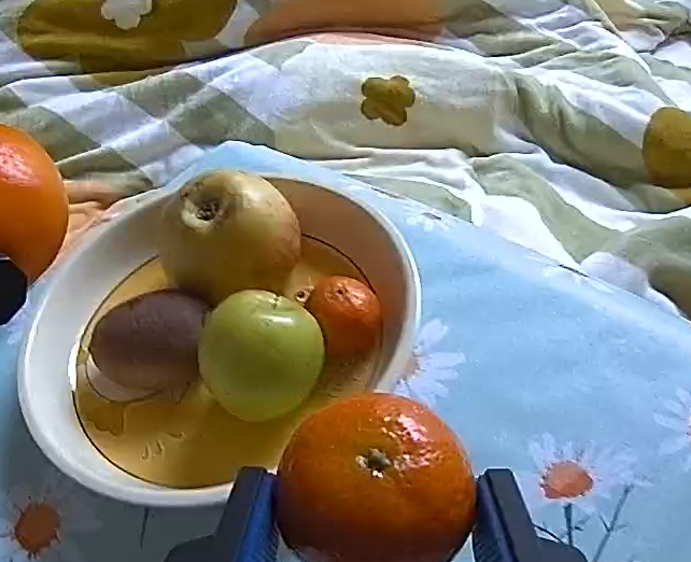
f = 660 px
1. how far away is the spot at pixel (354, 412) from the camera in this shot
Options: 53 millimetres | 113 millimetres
113 millimetres
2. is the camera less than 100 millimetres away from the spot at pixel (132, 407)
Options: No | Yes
No
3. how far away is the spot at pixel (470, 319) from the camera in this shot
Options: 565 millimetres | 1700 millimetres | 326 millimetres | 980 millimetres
326 millimetres
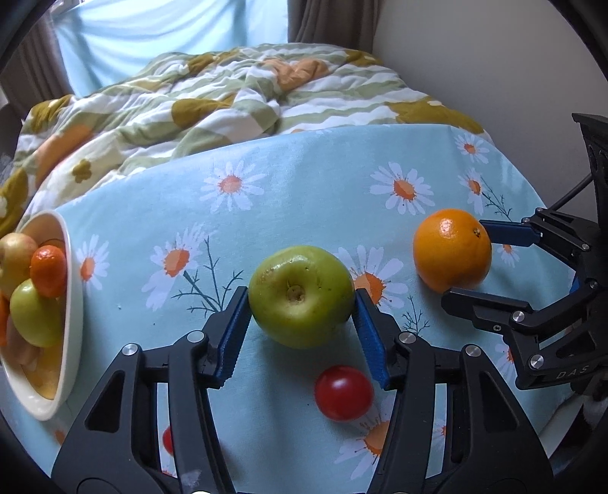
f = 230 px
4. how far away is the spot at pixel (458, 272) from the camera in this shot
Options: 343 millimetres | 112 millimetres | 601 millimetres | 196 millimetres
112 millimetres
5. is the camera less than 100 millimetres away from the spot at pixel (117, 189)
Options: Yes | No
No
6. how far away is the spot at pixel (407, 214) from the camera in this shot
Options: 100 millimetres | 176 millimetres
176 millimetres
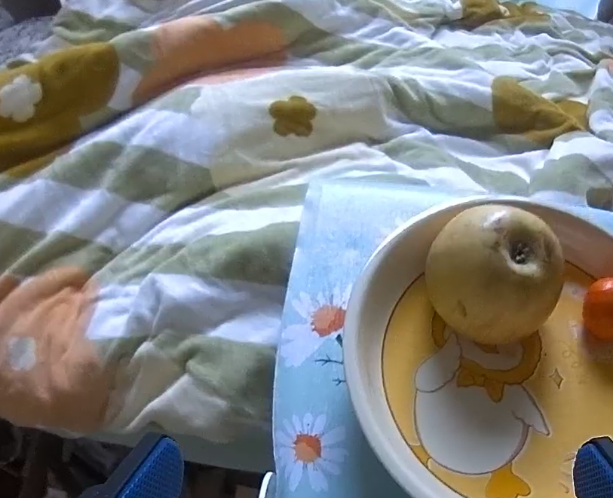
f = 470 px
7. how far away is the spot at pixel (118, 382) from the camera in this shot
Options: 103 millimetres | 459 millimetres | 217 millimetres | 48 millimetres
459 millimetres
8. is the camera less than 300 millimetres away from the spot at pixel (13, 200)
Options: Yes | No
No
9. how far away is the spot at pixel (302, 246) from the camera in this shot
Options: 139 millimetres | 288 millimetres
288 millimetres
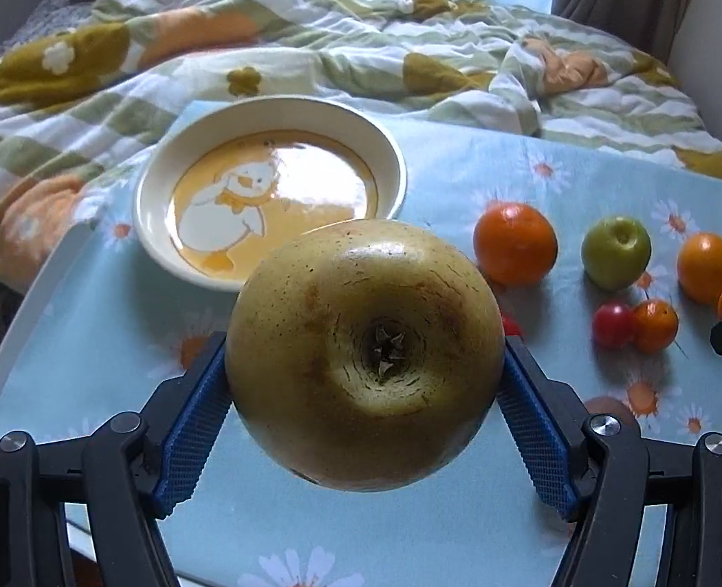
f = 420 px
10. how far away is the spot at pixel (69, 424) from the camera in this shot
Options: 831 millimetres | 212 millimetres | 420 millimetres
212 millimetres
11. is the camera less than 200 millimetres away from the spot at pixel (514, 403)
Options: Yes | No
Yes
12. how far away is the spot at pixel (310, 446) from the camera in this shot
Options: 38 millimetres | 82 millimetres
82 millimetres
